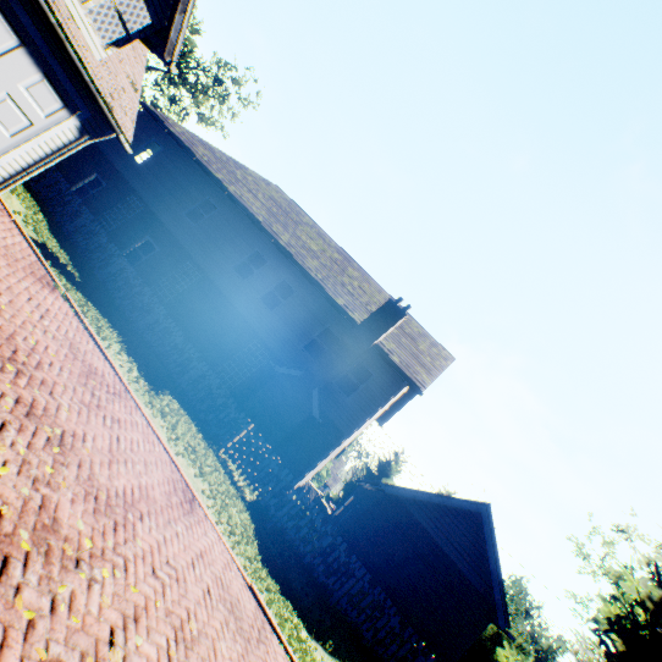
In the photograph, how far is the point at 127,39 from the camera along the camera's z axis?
9276mm

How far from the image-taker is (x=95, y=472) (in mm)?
4788

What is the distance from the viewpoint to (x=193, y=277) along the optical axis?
57.4 ft

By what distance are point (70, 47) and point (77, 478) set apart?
8972 millimetres

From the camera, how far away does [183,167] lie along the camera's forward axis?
1970cm

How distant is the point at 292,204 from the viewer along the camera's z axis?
80.6 feet

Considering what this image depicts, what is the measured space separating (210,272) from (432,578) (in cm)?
1493

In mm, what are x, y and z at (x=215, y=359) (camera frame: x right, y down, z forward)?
(-4894, 1213, 16231)

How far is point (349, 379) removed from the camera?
16478mm

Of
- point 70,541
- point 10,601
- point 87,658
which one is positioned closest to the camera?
point 10,601

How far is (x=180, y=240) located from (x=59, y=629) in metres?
17.5

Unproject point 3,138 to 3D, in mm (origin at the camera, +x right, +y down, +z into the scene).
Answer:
(-7696, -4504, 8789)

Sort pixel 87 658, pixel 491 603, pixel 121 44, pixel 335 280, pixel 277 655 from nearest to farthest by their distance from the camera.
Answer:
pixel 87 658, pixel 277 655, pixel 121 44, pixel 491 603, pixel 335 280

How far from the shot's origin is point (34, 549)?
310 cm

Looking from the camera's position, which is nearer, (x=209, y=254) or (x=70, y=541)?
(x=70, y=541)

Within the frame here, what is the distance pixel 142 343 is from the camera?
39.6 feet

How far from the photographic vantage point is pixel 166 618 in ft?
13.7

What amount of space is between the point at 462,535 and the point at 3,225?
647 inches

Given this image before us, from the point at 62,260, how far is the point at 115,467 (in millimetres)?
7913

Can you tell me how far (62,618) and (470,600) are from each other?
1439cm

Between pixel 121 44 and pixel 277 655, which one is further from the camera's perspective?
pixel 121 44

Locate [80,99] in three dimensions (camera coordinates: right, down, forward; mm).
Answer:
(-6172, -5674, 9295)

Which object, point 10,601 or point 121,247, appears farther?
point 121,247
